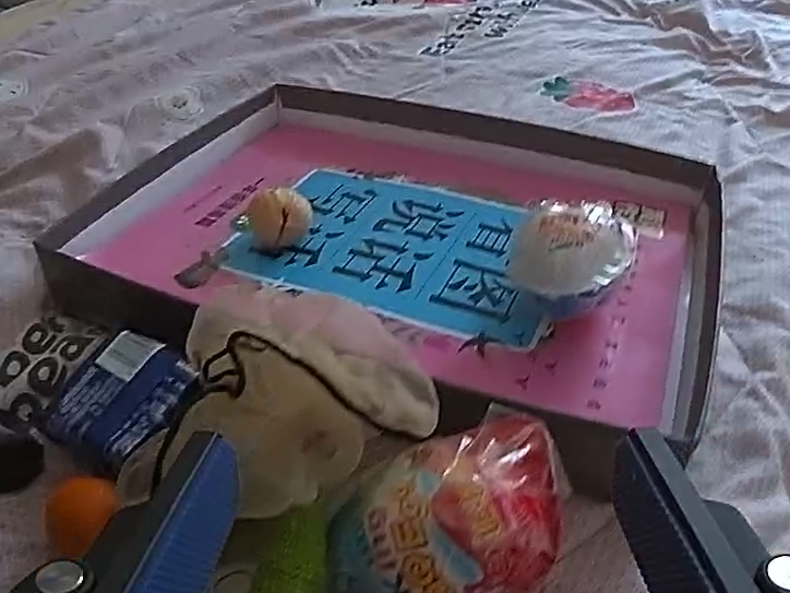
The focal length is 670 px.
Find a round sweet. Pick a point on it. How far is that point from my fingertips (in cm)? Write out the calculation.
Where the fingertips would meet: pixel (435, 451), depth ≈ 12.9 cm
Round sweet: pixel (275, 213), depth ≈ 32.3 cm
Forward = object depth - fingertip depth = 32.3 - 12.9 = 19.4 cm
Right of the fingertips ≈ -7.7 cm
Down from the fingertips ≈ -6.2 cm
Total distance = sqrt(forward^2 + right^2 + down^2) = sqrt(19.4^2 + (-7.7)^2 + (-6.2)^2) = 21.8 cm
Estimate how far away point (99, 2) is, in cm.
68.1
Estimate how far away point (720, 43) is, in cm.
62.8
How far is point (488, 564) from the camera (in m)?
0.166
